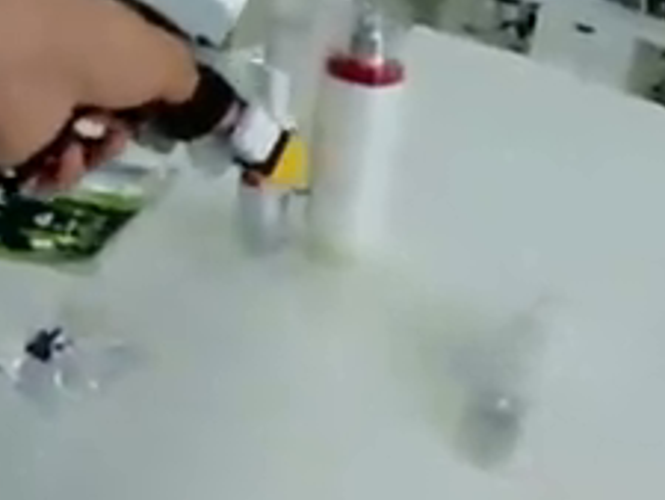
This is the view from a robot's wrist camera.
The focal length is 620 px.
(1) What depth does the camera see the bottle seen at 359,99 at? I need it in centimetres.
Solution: approx. 32.9 centimetres
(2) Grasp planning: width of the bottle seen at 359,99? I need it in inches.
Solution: approx. 2.0 inches
